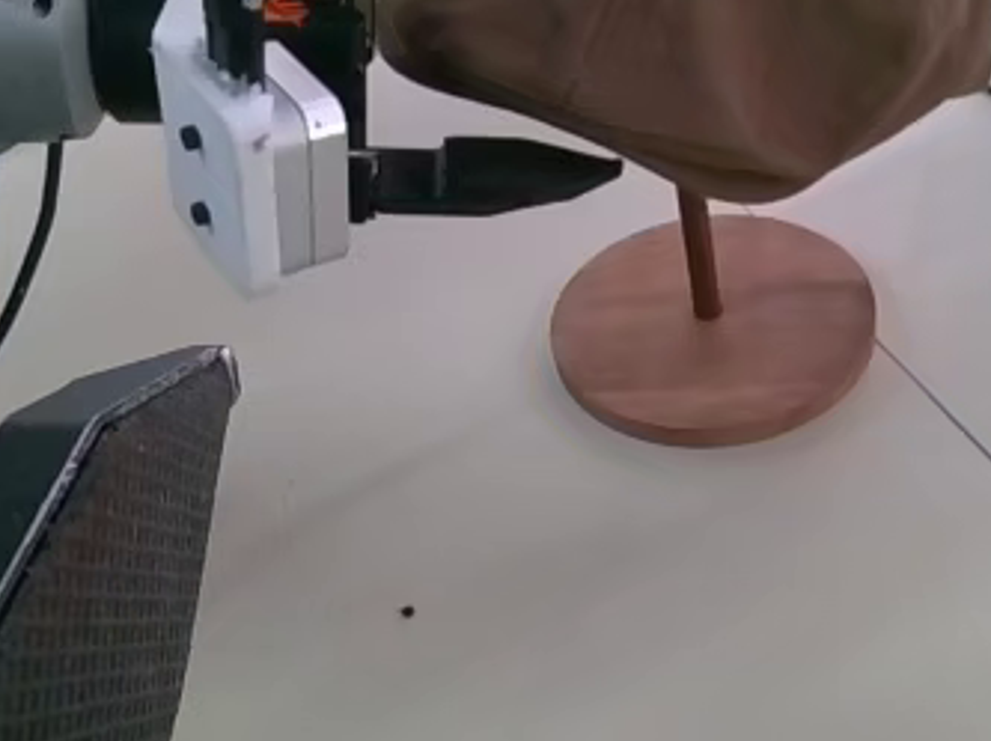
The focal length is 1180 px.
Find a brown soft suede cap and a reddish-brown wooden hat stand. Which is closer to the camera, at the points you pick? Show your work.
Brown soft suede cap: pixel (742, 43), depth: about 33.9 cm
Reddish-brown wooden hat stand: pixel (715, 328), depth: about 52.4 cm
Compare the depths: 33.9 < 52.4
Closer: brown soft suede cap
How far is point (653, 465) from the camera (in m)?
0.480
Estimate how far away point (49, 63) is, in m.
0.305
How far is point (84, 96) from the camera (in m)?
0.317
